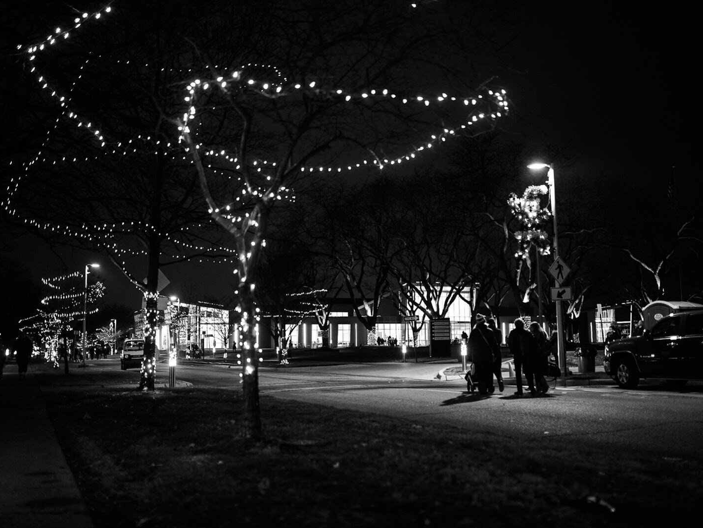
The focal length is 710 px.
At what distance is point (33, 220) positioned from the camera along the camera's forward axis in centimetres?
1571

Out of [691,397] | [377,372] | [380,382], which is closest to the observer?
[691,397]

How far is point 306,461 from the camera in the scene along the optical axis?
6.98m

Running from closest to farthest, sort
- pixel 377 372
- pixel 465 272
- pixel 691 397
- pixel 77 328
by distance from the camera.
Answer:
1. pixel 691 397
2. pixel 377 372
3. pixel 77 328
4. pixel 465 272

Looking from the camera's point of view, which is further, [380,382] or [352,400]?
[380,382]

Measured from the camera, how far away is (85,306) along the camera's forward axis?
47.0 metres

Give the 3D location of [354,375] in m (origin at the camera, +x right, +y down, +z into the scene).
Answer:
(0.12, 4.58, 29.33)

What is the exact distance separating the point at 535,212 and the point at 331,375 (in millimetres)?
11060

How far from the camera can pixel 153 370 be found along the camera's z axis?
62.8 feet

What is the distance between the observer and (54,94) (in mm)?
12471

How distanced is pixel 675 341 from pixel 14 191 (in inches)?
607

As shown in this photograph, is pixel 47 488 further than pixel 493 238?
No

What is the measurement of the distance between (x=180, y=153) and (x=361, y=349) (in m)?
48.2

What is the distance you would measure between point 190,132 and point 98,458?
484cm

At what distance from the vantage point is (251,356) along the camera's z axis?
28.1 ft

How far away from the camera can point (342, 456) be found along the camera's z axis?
7238 mm

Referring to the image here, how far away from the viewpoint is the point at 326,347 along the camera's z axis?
222ft

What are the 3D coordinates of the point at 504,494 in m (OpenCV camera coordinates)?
(1.18, 1.77, 5.47)

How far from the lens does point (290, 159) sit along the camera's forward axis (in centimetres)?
1001

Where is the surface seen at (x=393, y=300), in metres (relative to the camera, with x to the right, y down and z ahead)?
(3.57, 3.13, 60.35)

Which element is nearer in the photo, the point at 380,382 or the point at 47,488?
the point at 47,488

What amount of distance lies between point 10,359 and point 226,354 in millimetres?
22358

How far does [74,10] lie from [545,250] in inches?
814
